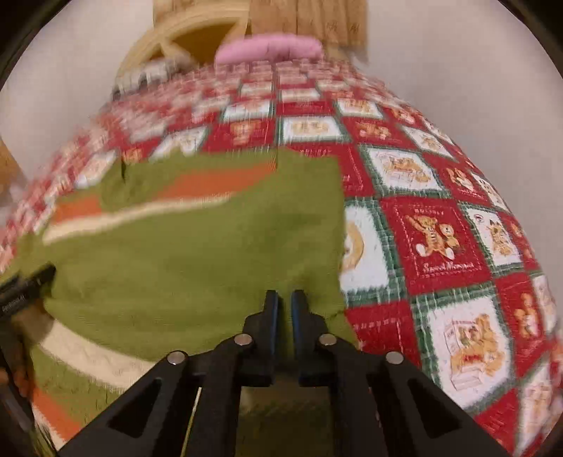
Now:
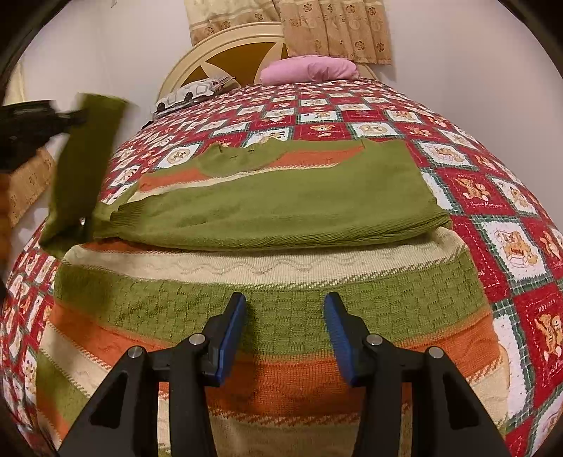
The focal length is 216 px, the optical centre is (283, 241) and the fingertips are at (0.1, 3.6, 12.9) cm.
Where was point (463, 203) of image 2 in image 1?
[410, 267]
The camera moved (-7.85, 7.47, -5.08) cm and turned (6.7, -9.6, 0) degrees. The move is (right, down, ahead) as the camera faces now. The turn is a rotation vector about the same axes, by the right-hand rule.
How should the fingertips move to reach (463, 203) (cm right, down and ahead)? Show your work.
In image 1: (410, 267)
Lens distortion: too large to triangulate
Estimated depth ≈ 16.5 cm
Right of the camera ≈ 19.0 cm
Down from the camera ≈ -4.0 cm
From the fingertips = (right, down, depth) − fingertips = (19.0, -4.0, 16.5) − (0.1, 3.6, 12.9) = (18.9, -7.6, 3.6) cm
Is that point where the fingertips would close? no
